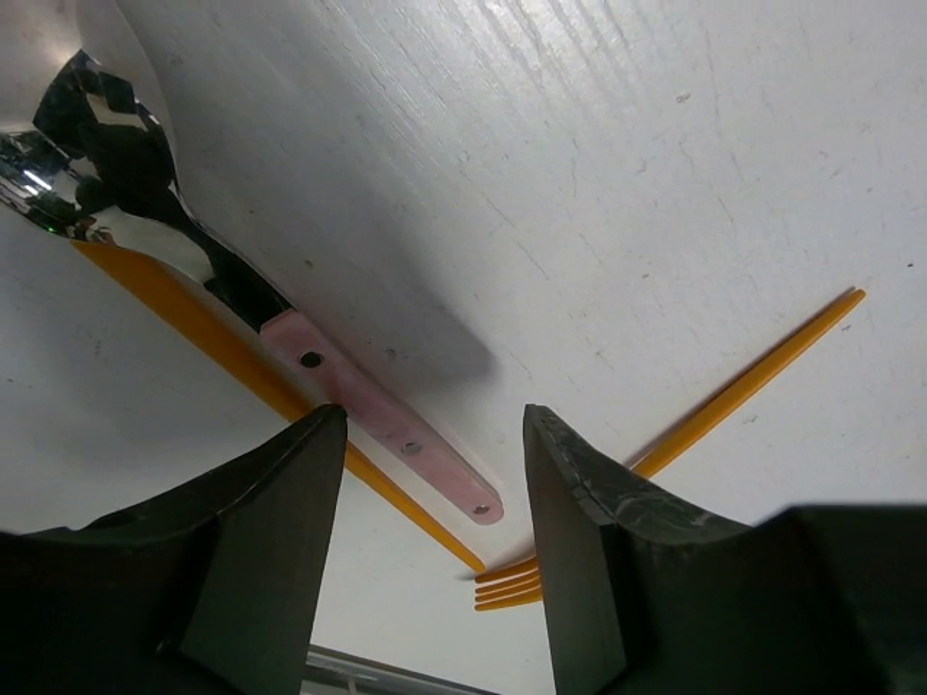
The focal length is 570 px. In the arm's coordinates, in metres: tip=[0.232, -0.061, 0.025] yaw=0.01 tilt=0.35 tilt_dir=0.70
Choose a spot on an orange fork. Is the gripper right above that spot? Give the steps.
Orange fork: pixel (507, 587)
Going straight down, the gripper lands at: (419, 380)
Gap right in the image: about 0.033 m
Gap up in the image: about -0.121 m
Image right, in the arm's axes = (cos(yaw), sin(yaw)) = (cos(0.01), sin(0.01)) = (1.000, 0.010)
Image up, in the arm's axes = (-sin(yaw), cos(yaw)) = (-0.010, 1.000)
Move = gap right * image right + gap up * image up = 0.033 * (1.000, 0.010) + (-0.121) * (-0.010, 1.000) = (0.034, -0.121) m
Target = tip + move = (0.232, -0.061) + (0.034, -0.121) = (0.266, -0.182) m
Distance to move = sqrt(0.034^2 + (-0.121)^2) = 0.126 m
Lined up (within 0.02 m)? 0.126 >= 0.02, so no
